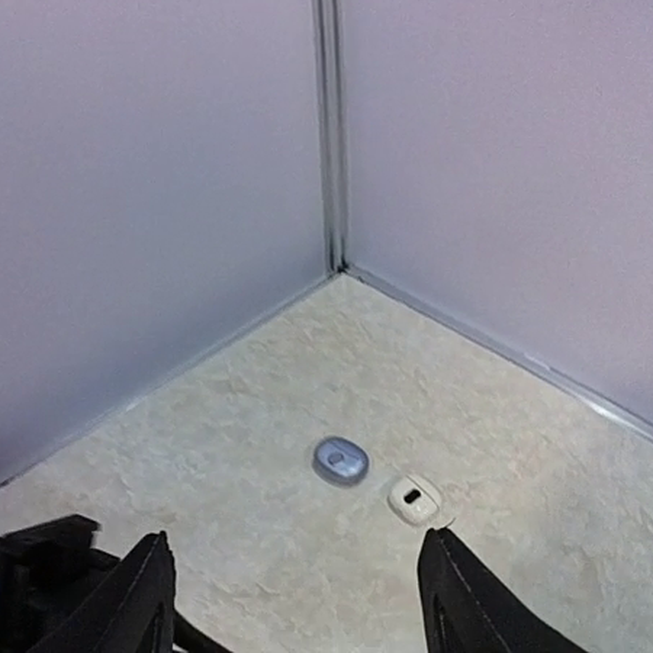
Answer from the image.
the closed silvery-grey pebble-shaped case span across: 6 centimeters.
